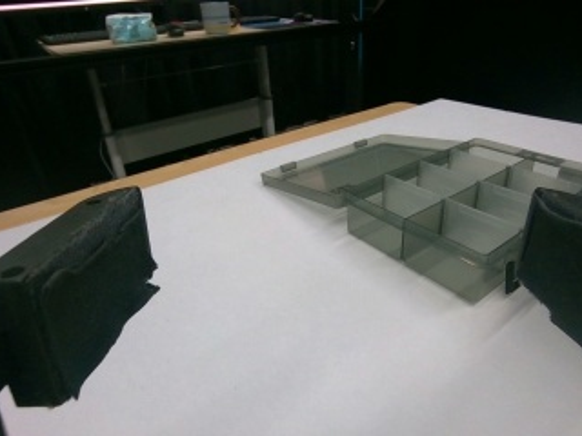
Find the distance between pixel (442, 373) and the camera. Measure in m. Looks like 0.211 m.
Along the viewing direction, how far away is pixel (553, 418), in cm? 18.4 cm, roughly.
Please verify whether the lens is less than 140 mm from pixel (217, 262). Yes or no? No.
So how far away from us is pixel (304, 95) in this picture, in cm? It's roughly 223.6 cm from the lens.
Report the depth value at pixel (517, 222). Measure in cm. Estimated at 30.3 cm.
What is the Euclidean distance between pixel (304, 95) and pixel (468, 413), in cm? The distance is about 219.5 cm.
